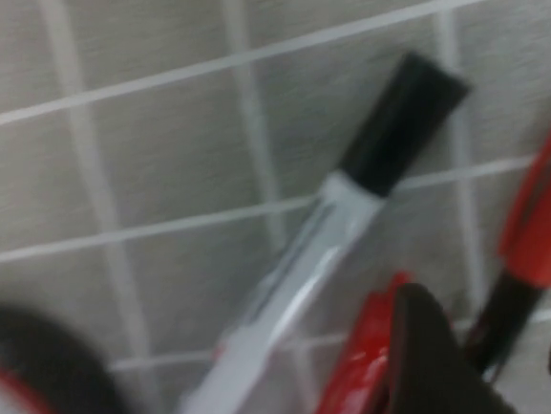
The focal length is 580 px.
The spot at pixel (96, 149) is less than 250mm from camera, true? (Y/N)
Y
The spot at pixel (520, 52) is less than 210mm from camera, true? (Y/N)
Y
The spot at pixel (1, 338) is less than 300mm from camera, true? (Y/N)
Y
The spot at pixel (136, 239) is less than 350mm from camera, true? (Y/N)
Y
